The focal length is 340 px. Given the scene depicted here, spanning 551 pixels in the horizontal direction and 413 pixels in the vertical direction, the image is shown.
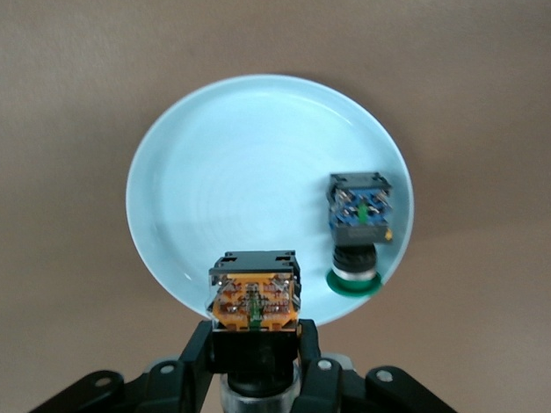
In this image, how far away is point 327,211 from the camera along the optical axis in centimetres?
23.5

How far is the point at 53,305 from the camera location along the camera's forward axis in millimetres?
282

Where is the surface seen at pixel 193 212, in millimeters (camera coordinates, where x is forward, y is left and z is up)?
(238, 57, -4)

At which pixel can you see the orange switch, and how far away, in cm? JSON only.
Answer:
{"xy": [255, 300], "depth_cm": 13.5}

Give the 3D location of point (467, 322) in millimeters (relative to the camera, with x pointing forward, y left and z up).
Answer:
(278, -159, -96)

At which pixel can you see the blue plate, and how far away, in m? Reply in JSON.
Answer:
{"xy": [257, 171], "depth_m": 0.225}

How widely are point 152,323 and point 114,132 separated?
16.3 centimetres

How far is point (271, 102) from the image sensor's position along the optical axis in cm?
20.5

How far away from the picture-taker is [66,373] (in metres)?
0.318

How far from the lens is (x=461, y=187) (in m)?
0.228

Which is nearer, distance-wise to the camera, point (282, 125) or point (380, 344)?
point (282, 125)

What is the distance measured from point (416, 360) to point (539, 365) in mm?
108

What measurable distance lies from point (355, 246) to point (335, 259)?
19mm

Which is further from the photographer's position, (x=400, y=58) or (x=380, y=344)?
(x=380, y=344)

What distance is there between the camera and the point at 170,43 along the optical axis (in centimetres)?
19.5

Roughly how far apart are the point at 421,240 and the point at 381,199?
6.7cm

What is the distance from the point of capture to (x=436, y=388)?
0.313m

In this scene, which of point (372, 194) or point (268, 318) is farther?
point (372, 194)

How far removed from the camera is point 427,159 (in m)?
0.221
